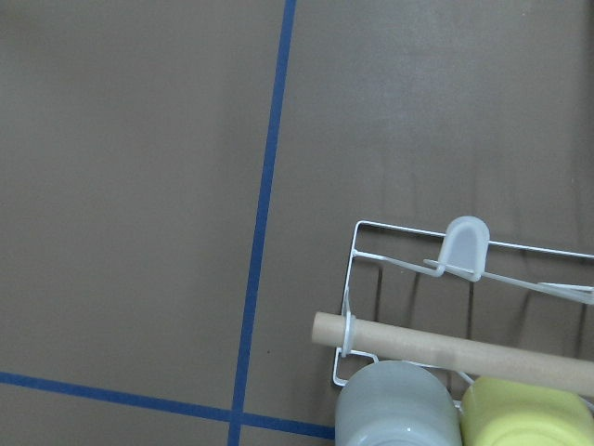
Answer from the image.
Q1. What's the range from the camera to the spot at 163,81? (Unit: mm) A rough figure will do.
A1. Approx. 396 mm.

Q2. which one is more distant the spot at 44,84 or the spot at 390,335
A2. The spot at 44,84.

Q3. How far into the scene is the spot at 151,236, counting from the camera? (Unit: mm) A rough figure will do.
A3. Approx. 383 mm.

